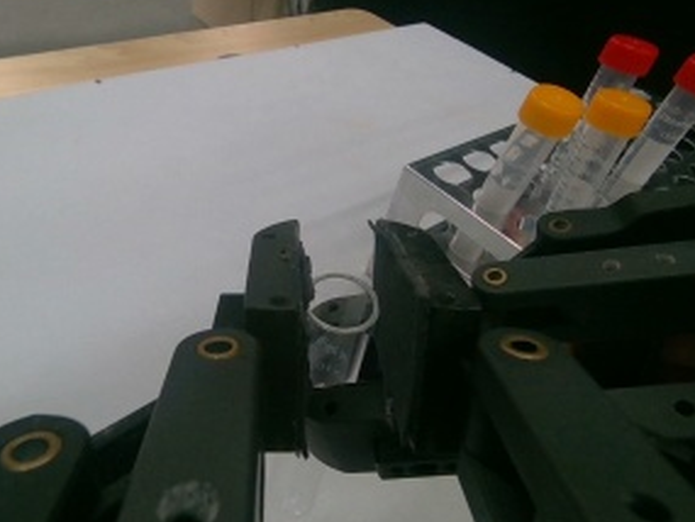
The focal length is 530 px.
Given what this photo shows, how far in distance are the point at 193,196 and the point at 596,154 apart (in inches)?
8.32

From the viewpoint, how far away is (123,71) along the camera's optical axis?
0.437m

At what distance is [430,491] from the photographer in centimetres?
21.9

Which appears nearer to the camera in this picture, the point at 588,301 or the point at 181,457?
the point at 181,457

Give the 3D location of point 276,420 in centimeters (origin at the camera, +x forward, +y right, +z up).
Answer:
(8.4, -1.1, -2.6)

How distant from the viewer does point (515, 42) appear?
1.097 m

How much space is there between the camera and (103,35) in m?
1.841

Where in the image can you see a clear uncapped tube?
[332, 354]

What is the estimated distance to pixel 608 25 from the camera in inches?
37.21

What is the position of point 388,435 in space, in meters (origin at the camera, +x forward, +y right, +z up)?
(0.089, 0.007, -0.029)

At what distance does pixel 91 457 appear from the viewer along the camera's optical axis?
0.194 ft

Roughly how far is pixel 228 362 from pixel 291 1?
194.2 cm

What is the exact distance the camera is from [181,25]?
2046 mm

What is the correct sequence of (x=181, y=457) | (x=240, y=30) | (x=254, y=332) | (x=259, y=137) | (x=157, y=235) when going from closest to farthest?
(x=181, y=457) → (x=254, y=332) → (x=157, y=235) → (x=259, y=137) → (x=240, y=30)

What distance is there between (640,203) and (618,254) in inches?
0.66

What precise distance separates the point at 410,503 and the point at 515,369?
0.540ft

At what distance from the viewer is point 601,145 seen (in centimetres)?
22.0

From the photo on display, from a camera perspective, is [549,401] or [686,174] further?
[686,174]
